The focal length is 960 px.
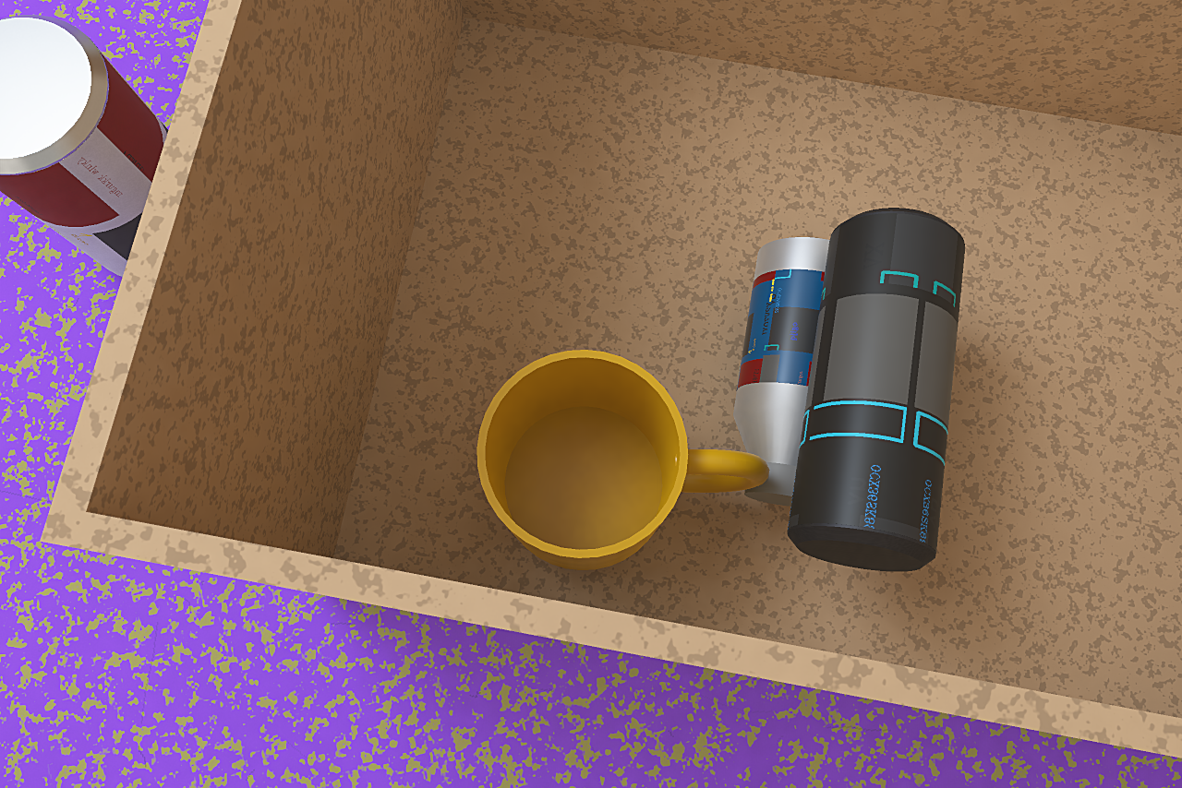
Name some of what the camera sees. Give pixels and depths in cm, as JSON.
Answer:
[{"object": "can", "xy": [879, 393], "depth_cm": 34.5}]

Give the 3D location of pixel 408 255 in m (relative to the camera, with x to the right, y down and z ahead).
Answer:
(-0.088, -0.067, 0.465)

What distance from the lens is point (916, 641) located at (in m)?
0.424

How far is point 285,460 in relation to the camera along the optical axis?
1.139 feet

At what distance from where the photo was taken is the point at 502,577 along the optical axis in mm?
430

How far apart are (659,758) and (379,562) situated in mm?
150

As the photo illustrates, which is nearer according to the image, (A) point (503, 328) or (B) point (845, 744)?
(B) point (845, 744)

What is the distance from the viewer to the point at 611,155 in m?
0.478

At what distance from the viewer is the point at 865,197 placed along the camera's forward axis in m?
0.473

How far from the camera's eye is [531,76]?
0.488m

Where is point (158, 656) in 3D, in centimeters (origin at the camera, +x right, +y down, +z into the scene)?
(-19.2, 11.6, 42.5)

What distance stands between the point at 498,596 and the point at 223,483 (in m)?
0.123

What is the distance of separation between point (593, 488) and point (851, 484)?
5.31 inches

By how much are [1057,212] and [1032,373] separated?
0.276 feet

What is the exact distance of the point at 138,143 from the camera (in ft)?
1.259

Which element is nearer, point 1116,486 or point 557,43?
point 1116,486

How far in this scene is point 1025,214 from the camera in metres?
0.471

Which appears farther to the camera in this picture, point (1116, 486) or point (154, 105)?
point (154, 105)
